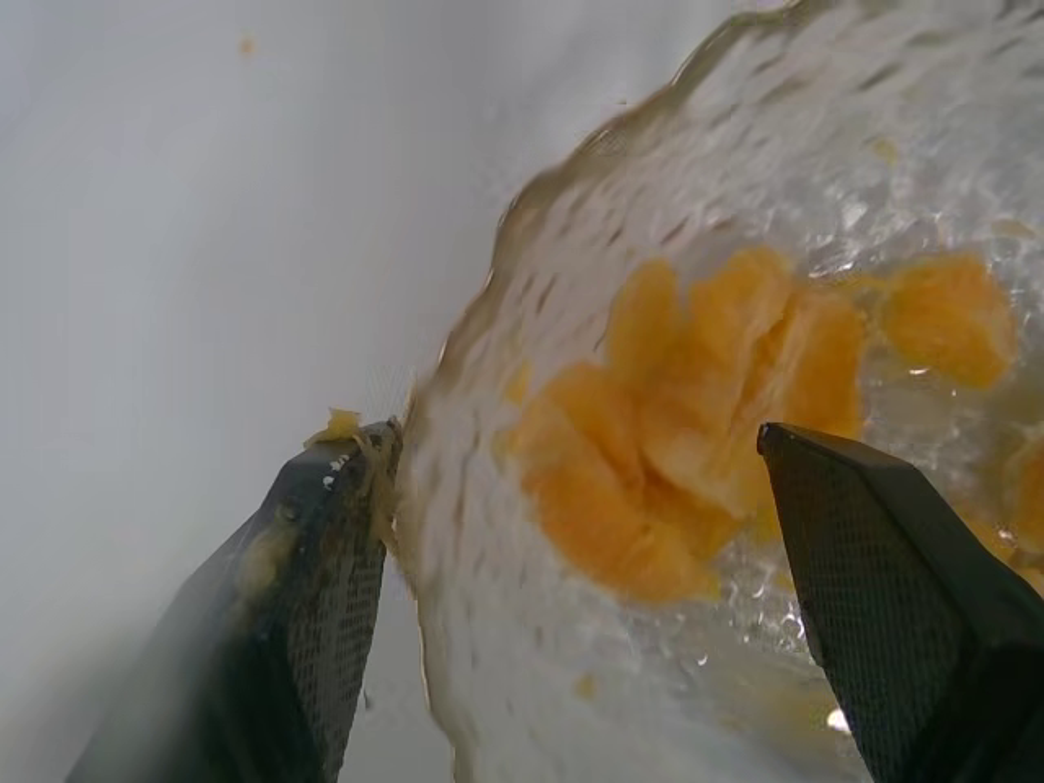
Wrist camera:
Wider than 1 centimetre? I mean the orange segment located at 948,318. Return JSON. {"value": true}
